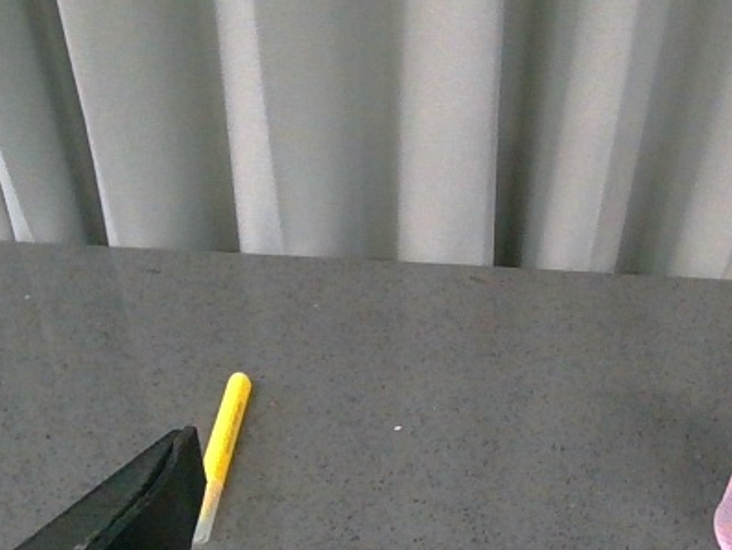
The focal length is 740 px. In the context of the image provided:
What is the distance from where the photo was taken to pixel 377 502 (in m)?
0.419

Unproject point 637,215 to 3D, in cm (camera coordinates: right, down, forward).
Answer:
(24.7, -5.5, 65.6)

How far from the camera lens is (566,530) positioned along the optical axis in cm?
39.9

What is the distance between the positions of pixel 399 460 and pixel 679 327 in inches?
11.00

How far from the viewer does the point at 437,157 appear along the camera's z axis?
617mm

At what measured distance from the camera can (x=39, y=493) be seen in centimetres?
43.1

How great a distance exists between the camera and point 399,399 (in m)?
0.501

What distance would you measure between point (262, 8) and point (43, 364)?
30.3 centimetres

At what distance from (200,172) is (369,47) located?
19.6 centimetres

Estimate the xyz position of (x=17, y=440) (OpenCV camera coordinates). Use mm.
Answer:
(-216, 103, 471)

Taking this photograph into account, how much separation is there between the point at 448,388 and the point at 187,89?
1.116ft

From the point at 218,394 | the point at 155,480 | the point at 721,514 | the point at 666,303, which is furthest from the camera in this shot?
the point at 666,303

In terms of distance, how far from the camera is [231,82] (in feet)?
1.975

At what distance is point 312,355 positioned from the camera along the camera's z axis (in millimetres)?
547

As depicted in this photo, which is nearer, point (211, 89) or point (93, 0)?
point (93, 0)

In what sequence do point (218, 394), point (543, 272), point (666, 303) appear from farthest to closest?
point (543, 272) > point (666, 303) > point (218, 394)

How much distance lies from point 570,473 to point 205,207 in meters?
0.423

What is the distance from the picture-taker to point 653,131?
0.614 metres

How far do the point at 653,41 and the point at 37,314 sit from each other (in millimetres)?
527

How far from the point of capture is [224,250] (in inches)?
29.10

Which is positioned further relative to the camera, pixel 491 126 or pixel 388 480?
pixel 491 126

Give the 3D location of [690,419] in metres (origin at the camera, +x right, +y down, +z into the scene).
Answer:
(0.220, 0.098, 0.479)

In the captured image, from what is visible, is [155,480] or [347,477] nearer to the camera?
[155,480]
